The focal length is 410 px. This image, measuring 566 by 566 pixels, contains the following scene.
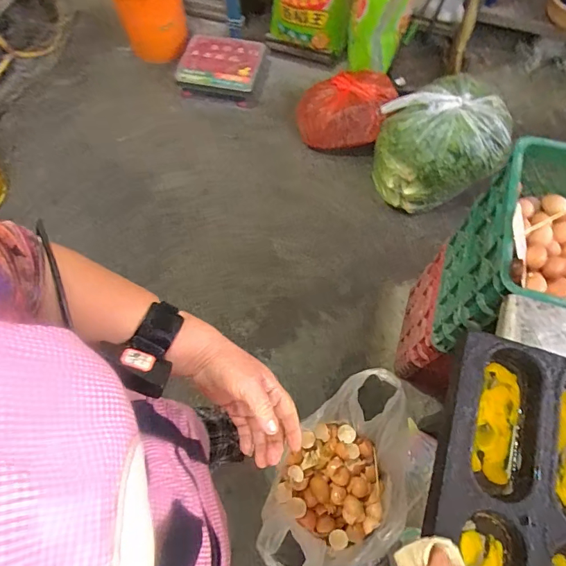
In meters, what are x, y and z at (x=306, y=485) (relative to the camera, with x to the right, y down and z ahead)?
(0.053, 0.449, 0.908)

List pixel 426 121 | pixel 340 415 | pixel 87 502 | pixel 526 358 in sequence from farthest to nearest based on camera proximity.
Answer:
pixel 426 121, pixel 340 415, pixel 526 358, pixel 87 502

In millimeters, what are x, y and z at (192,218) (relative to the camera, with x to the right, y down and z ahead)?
(-349, -250, 1577)

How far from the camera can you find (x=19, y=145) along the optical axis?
1714 millimetres

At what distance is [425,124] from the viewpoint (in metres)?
1.373

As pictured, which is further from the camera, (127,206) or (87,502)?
(127,206)

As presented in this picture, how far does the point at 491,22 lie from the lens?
1841 mm

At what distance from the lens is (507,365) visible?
0.554 meters

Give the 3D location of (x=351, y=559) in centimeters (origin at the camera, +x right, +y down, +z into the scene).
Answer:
(12.5, 50.4, 74.6)

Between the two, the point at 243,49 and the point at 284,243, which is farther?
the point at 243,49

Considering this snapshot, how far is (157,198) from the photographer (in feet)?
4.973

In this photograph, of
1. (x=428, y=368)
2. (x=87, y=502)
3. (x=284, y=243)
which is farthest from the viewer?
(x=284, y=243)

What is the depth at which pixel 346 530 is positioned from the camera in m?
0.899

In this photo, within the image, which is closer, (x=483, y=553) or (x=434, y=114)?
(x=483, y=553)

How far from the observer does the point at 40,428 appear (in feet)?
0.733

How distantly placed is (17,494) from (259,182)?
1570 mm

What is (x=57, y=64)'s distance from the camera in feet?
5.702

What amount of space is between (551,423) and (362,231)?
3.633 feet

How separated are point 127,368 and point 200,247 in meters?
1.170

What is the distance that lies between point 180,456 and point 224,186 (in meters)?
1.357

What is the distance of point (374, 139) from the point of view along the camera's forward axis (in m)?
1.591

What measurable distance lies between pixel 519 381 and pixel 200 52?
5.801 feet

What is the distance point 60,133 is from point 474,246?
1.696 meters
